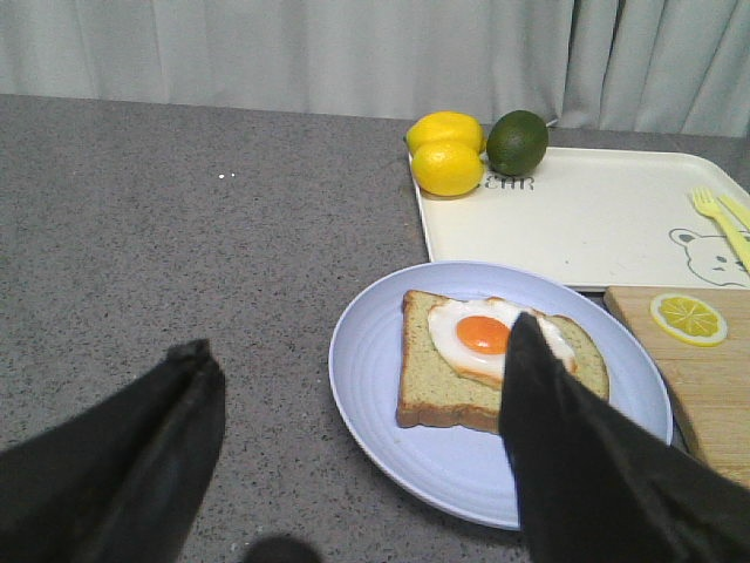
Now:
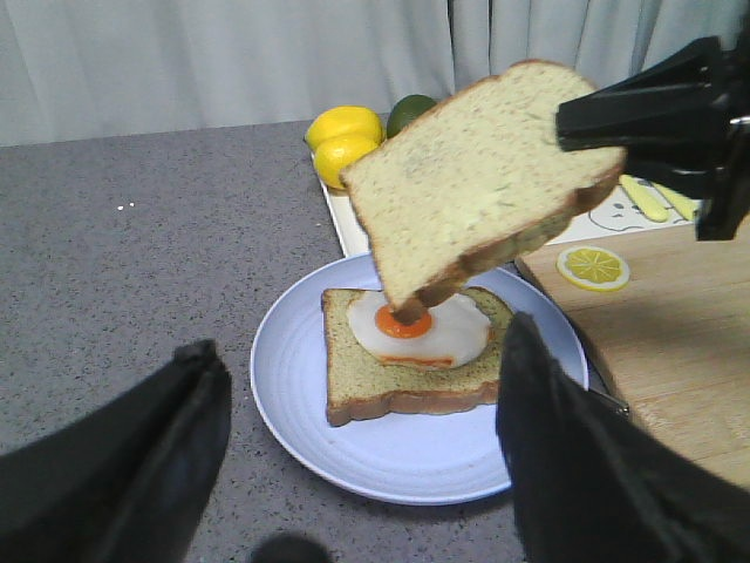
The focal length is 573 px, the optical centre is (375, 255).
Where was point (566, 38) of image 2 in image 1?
[688, 76]
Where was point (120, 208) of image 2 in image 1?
[221, 176]
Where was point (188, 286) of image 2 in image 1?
[275, 262]
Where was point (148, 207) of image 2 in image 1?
[247, 179]
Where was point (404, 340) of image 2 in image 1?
[483, 356]
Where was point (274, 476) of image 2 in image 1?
[337, 463]
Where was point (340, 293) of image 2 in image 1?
[423, 297]
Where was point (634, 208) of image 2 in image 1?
[738, 264]
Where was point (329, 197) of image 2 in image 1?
[421, 199]
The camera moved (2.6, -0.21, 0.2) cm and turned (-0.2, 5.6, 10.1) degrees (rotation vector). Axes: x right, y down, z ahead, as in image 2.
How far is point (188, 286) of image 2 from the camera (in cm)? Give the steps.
Same point in image 1: (275, 262)
Lens distortion: small
Corrected for the turn = (275, 262) rotated by (0.2, -5.6, -10.1) degrees = (219, 283)
Shift in x = 219 - 188 = 31 px
Pixels from centre = 219 - 375 = -156 px
Depth = (focal length * move right - pixels from centre * move ahead) / shift = (573 * 2.6 - (-156) * 0.2) / 31 = (1489.8 - (-31.2)) / 31 = 1521 / 31 = 49.1 cm
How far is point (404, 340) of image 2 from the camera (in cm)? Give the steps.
Same point in image 1: (483, 356)
Lens distortion: small
Corrected for the turn = (483, 356) rotated by (0.2, -5.6, -10.1) degrees = (442, 337)
Shift in x = 442 - 404 = 38 px
Pixels from centre = 442 - 375 = 67 px
Depth = (focal length * move right - pixels from centre * move ahead) / shift = (573 * 2.6 - 67 * 0.2) / 38 = (1489.8 - 13.4) / 38 = 1476.4 / 38 = 38.9 cm
